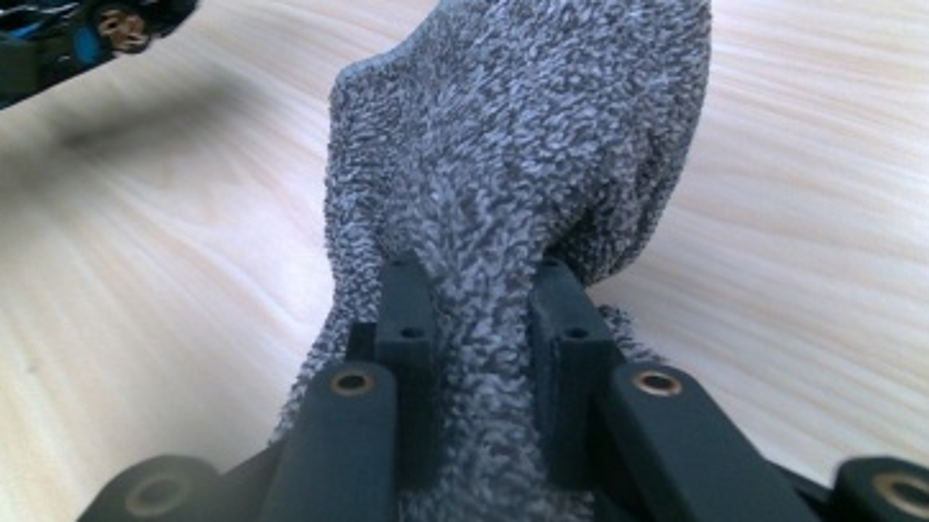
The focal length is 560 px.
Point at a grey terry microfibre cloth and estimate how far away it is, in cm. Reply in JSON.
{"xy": [515, 126], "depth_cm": 9.4}
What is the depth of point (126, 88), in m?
0.320
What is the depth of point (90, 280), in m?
0.237
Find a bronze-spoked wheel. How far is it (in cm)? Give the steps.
Position in the image: (121, 29)
Edges: (95, 28), (147, 28)
Size in the image = 147 - 95 = 52 px
Actual size ≈ 2.0 cm
Depth = focal length · actual size / size in the image = 560 · 2.0 / 52 = 21.5 cm
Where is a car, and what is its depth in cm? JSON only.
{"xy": [70, 14], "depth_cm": 21.8}
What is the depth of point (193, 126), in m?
0.283
